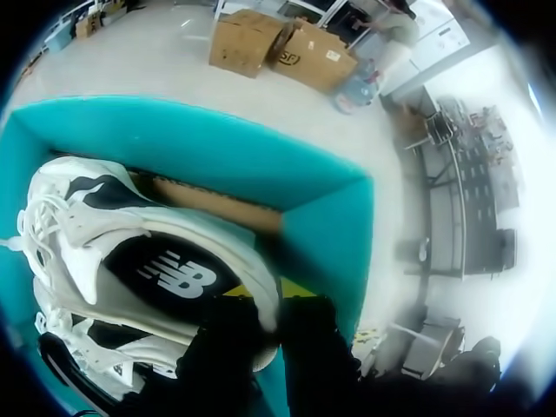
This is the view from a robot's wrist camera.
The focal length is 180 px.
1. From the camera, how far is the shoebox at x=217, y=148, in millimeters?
111 mm
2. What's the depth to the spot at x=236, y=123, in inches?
3.4 in
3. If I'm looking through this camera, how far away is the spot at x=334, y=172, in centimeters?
11.7 cm
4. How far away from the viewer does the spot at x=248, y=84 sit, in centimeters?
116.0 cm
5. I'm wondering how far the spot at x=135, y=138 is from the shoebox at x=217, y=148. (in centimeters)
7.0 cm
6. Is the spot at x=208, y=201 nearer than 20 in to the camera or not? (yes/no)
yes
